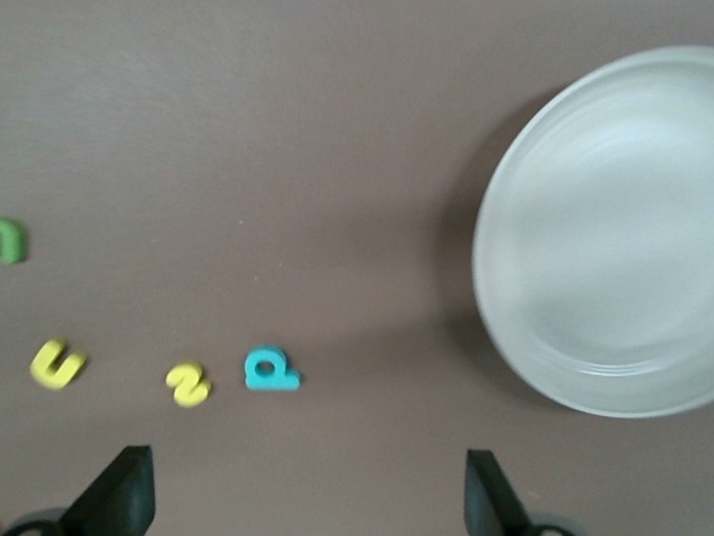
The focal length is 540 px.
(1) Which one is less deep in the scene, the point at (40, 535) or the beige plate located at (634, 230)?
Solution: point at (40, 535)
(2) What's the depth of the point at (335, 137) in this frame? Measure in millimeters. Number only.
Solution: 292
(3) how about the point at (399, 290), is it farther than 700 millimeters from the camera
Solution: No.
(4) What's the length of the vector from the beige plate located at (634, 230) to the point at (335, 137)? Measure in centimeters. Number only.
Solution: 17.7
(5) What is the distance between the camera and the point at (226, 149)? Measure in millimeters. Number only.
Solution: 291
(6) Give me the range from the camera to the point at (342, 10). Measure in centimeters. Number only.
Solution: 27.8
